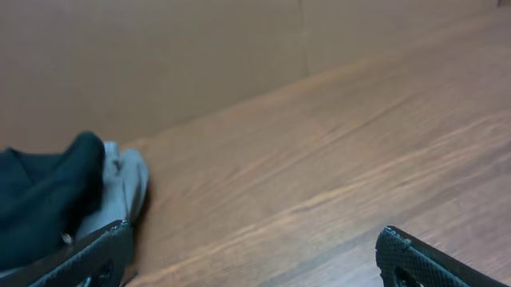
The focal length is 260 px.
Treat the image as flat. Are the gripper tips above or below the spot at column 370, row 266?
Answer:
Above.
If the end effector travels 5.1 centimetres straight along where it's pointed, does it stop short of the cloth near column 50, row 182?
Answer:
Yes.
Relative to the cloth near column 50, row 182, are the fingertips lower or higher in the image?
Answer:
Lower.
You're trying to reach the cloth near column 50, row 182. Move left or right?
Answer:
Left.
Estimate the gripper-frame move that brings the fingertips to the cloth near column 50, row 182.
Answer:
Left 18.9 centimetres, down 6.4 centimetres, forward 12.6 centimetres.
